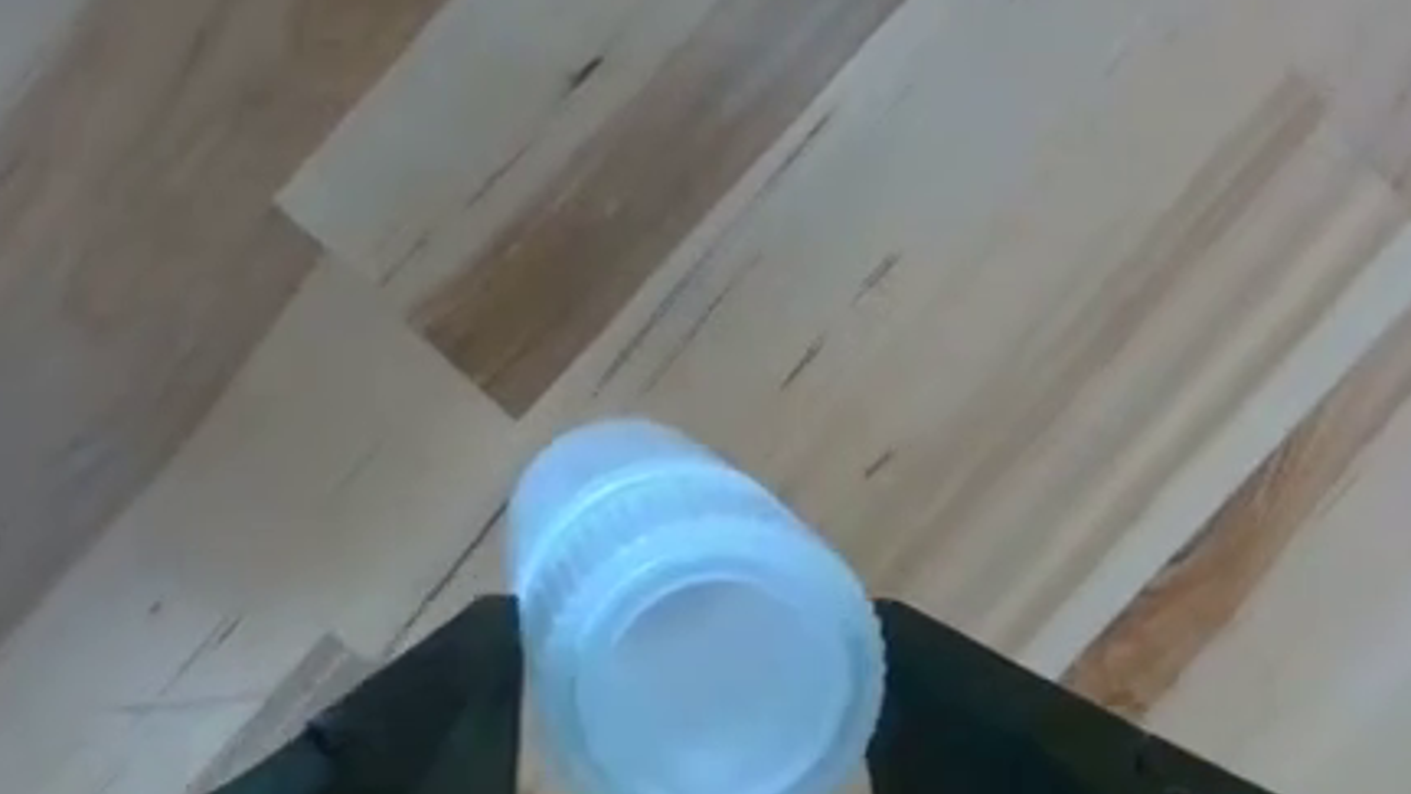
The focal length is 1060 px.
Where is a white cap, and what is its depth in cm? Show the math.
Location: (703, 632)
Endpoints: (528, 656), (870, 602)
Size in pixels = √((870 - 528)² + (656 - 602)²) = 346 px
Actual size ≈ 3.0 cm
Depth = focal length × actual size / size in pixels = 1060 × 3.0 / 346 = 9.2 cm
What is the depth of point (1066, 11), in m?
0.144
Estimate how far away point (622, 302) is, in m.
0.141
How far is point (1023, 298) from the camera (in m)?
0.149
